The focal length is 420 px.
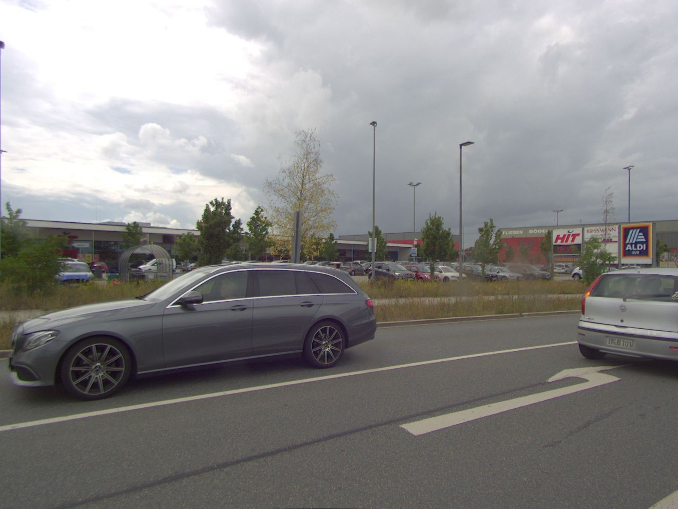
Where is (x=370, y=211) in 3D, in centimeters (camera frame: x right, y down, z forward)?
(207, -276, 2757)

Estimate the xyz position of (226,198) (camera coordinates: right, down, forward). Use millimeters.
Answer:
(-6004, -2861, 21972)

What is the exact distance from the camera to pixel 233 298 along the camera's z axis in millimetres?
5401

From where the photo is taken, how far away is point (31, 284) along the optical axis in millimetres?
12457

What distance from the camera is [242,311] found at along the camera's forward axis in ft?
17.6

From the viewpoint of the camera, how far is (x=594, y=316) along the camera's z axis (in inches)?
257

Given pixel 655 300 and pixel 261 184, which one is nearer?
pixel 655 300

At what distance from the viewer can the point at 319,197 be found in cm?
1809

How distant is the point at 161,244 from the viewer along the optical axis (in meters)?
67.3

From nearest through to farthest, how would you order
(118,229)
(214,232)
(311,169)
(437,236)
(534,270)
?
(311,169), (214,232), (437,236), (534,270), (118,229)

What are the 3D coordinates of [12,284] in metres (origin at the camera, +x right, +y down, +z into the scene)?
(-9.95, 0.88, 12.28)

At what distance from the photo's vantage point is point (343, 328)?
6.12 metres

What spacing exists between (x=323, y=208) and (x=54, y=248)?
10.0m

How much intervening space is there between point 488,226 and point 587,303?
26317 mm

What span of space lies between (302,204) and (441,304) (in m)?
7.86

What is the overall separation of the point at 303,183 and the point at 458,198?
7913mm

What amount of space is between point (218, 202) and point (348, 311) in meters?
17.7

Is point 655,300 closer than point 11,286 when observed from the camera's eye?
Yes

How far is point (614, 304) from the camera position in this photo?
6.24m

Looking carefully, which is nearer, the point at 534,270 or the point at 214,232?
the point at 214,232

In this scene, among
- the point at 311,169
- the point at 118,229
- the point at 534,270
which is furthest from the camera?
the point at 118,229

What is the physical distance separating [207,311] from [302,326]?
4.40 ft

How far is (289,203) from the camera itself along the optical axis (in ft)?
60.7
